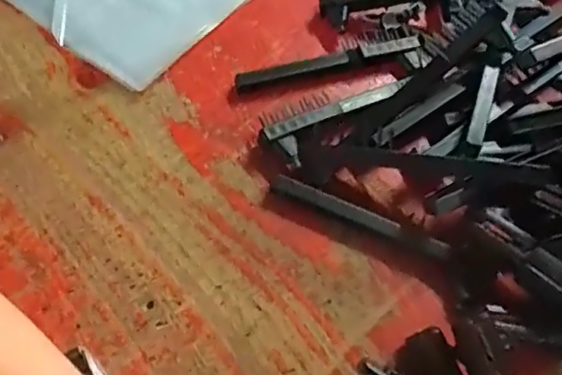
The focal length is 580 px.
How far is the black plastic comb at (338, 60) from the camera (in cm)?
53.2
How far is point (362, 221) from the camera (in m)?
0.453
